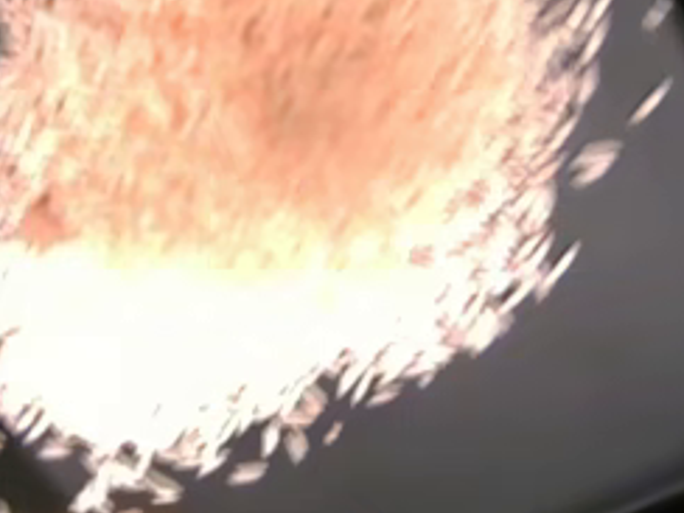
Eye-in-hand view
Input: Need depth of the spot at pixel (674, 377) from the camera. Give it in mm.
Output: 191
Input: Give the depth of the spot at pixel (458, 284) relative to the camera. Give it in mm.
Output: 176
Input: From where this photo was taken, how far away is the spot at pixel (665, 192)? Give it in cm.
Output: 17.3
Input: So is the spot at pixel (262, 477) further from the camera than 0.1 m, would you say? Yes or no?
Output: yes
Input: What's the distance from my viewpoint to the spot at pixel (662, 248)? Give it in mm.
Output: 178
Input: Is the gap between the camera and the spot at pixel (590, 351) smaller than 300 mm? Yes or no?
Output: yes
